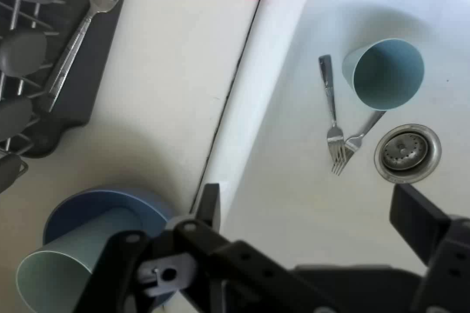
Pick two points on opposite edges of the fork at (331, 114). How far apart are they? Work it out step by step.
Physical size ≈ 19.8 cm
Edges: (325, 54), (338, 168)
Apparent size = √((338 − 325)² + (168 − 54)²) = 115 px
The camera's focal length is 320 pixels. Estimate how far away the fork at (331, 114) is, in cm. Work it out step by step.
Distance from the camera = focal length × physical size ÷ apparent size = 320 × 19.8 ÷ 115 = 55.1 cm
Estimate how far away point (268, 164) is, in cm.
57.7
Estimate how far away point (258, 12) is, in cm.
34.3
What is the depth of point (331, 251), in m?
0.625
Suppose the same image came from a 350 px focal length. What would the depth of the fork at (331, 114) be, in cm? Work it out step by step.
Distance from the camera = focal length × physical size ÷ apparent size = 350 × 19.8 ÷ 115 = 60.3 cm
